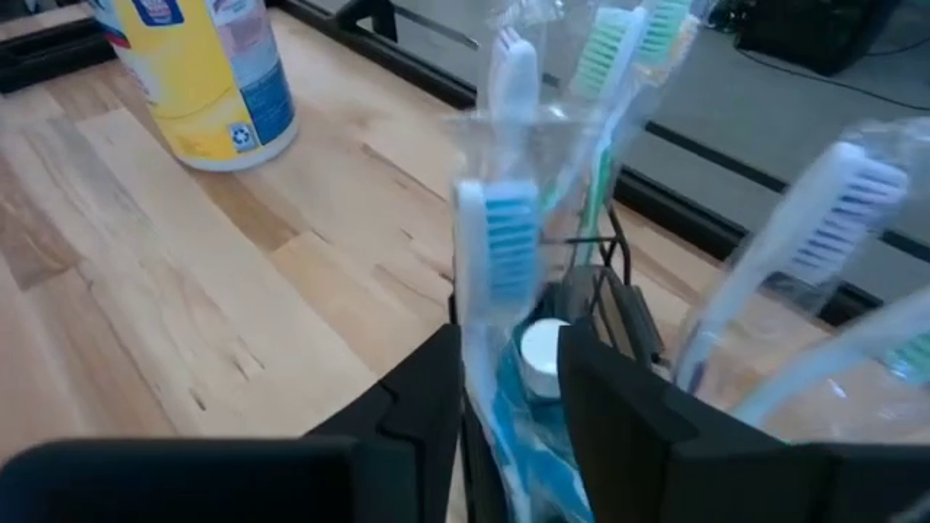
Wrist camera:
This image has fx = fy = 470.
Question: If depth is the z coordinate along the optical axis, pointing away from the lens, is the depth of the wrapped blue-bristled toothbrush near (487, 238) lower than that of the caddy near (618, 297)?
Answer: yes

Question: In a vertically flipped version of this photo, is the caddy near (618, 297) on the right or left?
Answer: right

